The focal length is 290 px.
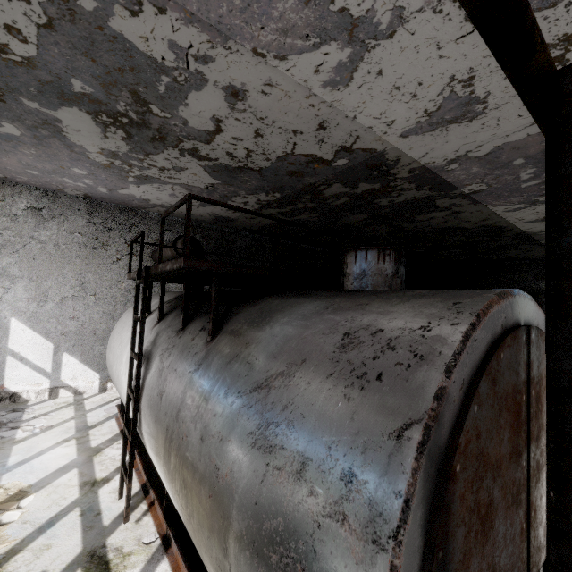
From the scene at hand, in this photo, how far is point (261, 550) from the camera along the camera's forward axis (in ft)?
5.52

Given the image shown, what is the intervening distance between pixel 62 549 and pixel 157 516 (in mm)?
1216

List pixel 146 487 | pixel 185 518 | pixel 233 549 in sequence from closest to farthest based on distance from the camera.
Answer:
pixel 233 549
pixel 185 518
pixel 146 487

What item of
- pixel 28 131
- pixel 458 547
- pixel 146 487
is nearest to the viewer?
pixel 458 547

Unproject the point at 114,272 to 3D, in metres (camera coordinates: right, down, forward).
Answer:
(-6.36, -0.52, 10.63)

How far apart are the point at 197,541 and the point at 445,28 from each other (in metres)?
6.03

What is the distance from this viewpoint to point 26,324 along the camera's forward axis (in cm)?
912

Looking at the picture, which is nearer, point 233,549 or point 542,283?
point 233,549

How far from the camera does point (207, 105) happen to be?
5000mm

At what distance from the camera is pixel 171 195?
373 inches

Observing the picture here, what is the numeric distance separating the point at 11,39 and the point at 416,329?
6172mm

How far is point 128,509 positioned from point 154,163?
282 inches

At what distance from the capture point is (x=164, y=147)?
645cm

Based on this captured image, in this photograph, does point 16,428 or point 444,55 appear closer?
point 444,55

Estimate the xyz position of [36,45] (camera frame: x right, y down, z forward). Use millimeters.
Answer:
(-3441, -3318, 3939)

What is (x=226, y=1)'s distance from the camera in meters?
3.23

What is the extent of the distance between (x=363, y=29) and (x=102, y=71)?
3.82 meters

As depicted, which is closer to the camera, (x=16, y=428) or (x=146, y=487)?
(x=146, y=487)

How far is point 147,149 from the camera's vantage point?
660cm

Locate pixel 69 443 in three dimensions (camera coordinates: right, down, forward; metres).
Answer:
(-5.07, 3.69, 6.70)

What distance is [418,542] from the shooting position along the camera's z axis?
1.26m

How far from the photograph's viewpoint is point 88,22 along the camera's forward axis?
3574mm

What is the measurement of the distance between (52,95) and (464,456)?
24.0 feet
